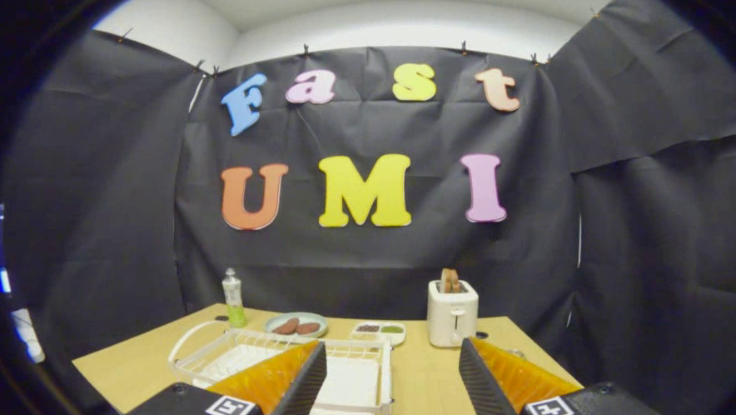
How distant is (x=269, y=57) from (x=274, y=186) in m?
0.90

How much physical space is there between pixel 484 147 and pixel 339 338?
0.97 metres

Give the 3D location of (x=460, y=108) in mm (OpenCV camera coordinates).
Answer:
(383, -504, 1043)

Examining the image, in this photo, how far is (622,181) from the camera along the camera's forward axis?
61.4 centimetres

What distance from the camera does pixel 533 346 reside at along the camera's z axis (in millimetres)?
480

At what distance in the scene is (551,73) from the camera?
3.120 ft

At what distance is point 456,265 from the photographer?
0.95 metres

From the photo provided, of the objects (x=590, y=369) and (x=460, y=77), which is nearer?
(x=590, y=369)

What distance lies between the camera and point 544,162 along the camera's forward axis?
3.142ft

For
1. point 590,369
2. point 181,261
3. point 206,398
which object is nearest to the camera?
point 206,398

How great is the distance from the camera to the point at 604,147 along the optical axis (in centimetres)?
69.4

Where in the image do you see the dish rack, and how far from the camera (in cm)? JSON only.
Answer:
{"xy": [356, 366], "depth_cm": 48.2}

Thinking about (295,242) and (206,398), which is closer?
(206,398)

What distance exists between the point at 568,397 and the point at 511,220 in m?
1.03

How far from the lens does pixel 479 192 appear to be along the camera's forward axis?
0.98 meters

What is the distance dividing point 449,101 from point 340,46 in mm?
675

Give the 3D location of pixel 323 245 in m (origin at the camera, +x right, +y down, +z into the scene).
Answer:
(-0.171, 0.161, 1.002)

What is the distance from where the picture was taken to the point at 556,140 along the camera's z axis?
3.121 ft
